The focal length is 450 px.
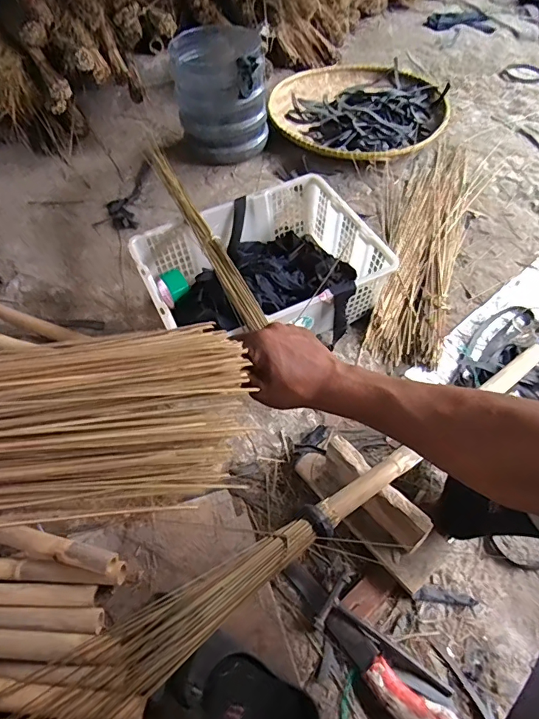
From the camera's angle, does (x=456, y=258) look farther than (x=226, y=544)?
Yes

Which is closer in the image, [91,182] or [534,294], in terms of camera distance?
[534,294]

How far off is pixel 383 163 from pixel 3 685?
4.358 ft

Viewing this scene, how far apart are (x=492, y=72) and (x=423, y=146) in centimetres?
50.4

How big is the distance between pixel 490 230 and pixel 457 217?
0.275 feet

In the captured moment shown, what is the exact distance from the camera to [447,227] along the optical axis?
3.515ft

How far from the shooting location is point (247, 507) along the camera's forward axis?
0.784 metres

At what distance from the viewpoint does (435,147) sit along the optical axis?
4.123ft

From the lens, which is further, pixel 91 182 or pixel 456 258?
pixel 91 182

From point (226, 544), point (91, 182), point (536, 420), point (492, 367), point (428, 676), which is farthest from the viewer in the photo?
point (91, 182)

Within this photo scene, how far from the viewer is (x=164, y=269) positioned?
1022mm

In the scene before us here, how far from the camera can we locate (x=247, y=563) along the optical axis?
563 mm

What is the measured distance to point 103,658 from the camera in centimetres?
64.2

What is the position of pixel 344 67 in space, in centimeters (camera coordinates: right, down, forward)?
(23.9, -93.4, 143.4)

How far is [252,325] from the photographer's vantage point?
2.588ft

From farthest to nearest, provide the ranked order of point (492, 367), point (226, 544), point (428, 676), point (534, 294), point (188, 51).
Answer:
point (188, 51) > point (534, 294) > point (492, 367) > point (226, 544) > point (428, 676)

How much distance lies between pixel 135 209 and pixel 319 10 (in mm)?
886

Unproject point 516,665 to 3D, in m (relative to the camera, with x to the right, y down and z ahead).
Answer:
(0.343, 0.425, 0.622)

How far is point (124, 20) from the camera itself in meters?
1.364

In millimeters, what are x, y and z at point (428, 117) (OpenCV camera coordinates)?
(458, -697, 1291)

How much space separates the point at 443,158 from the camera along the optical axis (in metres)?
1.243

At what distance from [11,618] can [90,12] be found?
157.2cm

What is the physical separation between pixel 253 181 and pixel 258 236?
0.270m
